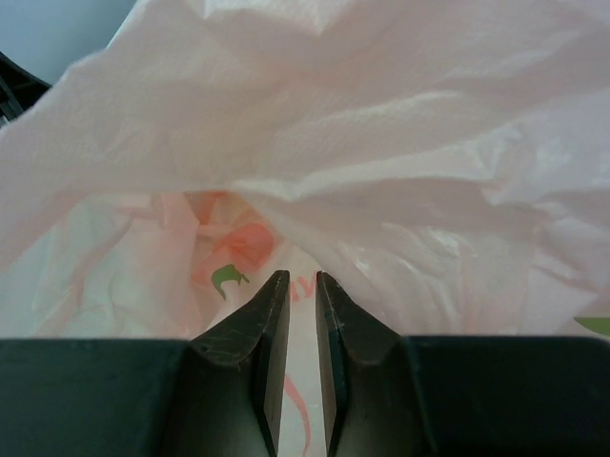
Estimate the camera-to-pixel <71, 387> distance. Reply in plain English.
Pixel <71, 387> sits about 1.3 inches away.
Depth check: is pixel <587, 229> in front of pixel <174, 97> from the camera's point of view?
yes
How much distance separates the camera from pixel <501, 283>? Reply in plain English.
About 7.9 inches from the camera.
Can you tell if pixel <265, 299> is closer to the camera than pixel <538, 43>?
yes
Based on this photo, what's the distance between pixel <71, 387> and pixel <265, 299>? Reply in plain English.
It's about 3.1 inches.
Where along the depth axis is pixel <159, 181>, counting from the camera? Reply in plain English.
Close to 10.2 inches.
